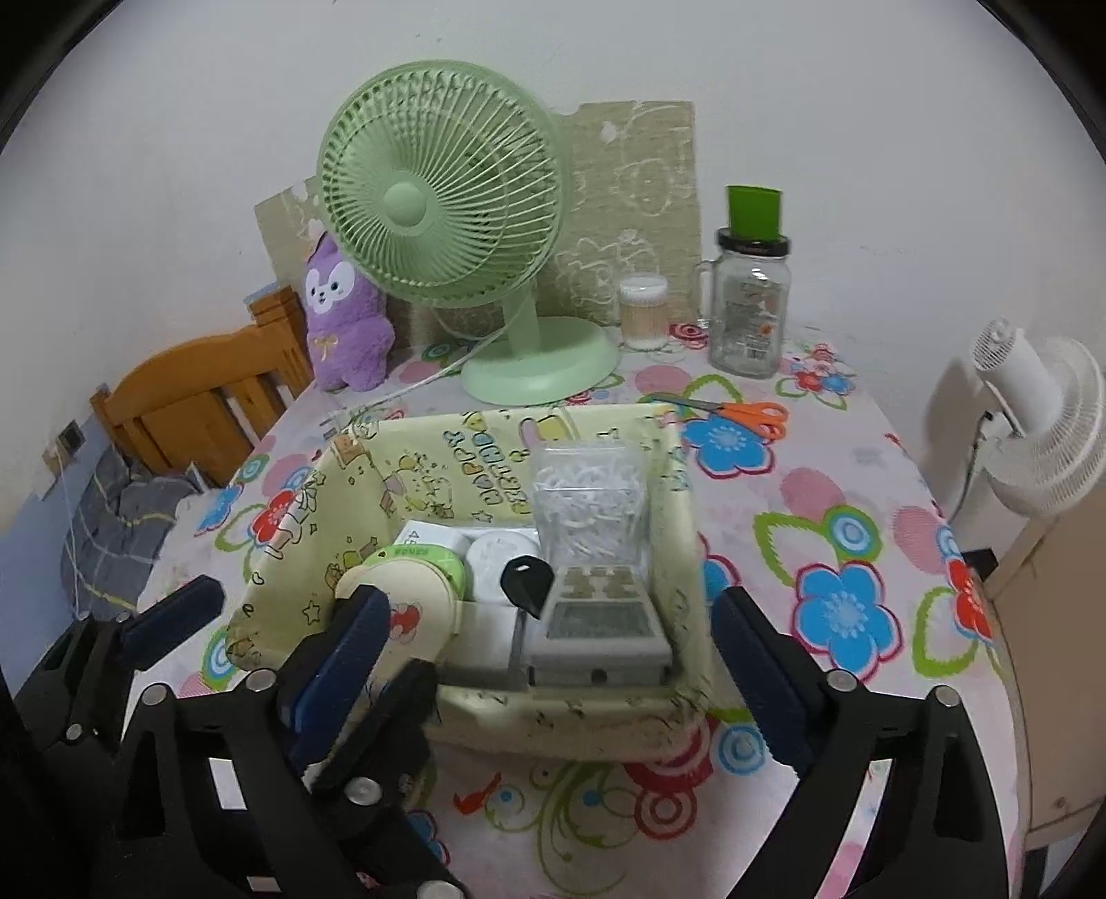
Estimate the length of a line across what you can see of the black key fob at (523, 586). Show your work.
True size ≈ 3.0 cm
Edges: (515, 606), (536, 557)
Apparent size = √((536 - 515)² + (606 - 557)²) = 53 px
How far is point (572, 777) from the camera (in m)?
0.17
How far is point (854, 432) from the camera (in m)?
0.31
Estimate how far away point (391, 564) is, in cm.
21.5
